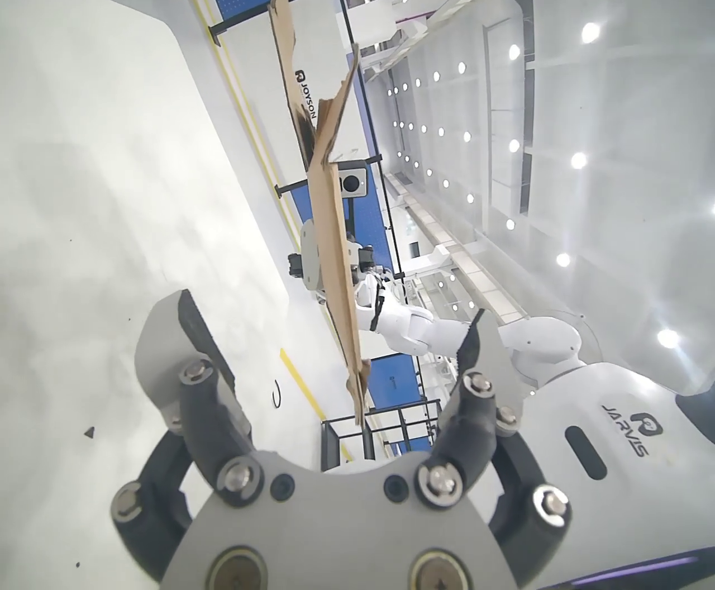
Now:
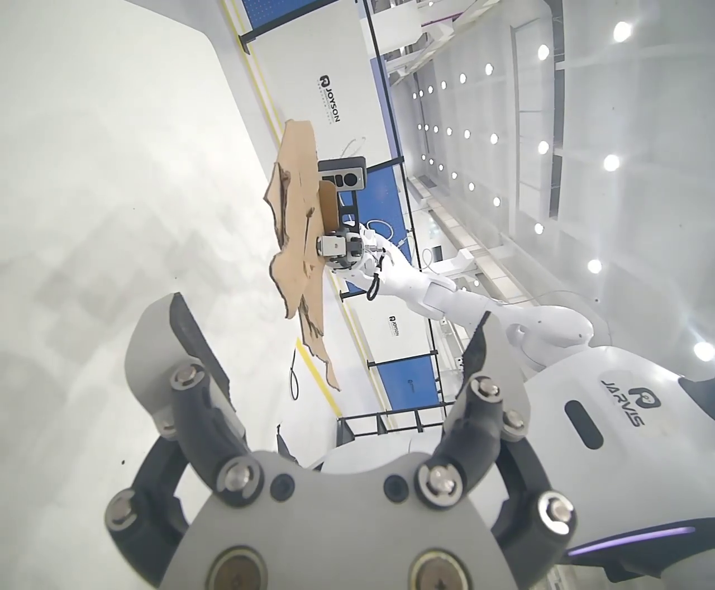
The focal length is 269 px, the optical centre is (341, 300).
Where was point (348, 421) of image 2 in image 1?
[332, 424]
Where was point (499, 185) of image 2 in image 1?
[472, 182]
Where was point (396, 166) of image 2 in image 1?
[374, 164]
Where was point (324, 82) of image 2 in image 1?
[299, 77]
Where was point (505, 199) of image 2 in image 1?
[478, 195]
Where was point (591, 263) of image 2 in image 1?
[560, 257]
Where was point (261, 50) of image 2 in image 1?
[233, 42]
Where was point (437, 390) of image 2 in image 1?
[417, 383]
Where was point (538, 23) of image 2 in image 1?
[509, 23]
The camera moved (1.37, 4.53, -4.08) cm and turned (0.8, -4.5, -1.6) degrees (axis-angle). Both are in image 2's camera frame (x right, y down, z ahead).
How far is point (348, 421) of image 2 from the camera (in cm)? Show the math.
Same point in image 1: (332, 424)
Lens distortion: small
Without the rotation = (332, 424) rotated by (-0.8, 4.5, 1.6) degrees = (350, 429)
Parallax in y = 429 - 421 = 8 px, too small to triangulate
Depth ≈ 272.4 cm
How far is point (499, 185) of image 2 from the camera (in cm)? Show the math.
Same point in image 1: (472, 182)
Lens distortion: small
Without the rotation = (472, 182) rotated by (-0.8, 4.5, 1.6) degrees = (502, 186)
Parallax in x = 502 - 499 = 3 px, too small to triangulate
Depth ≈ 527.5 cm
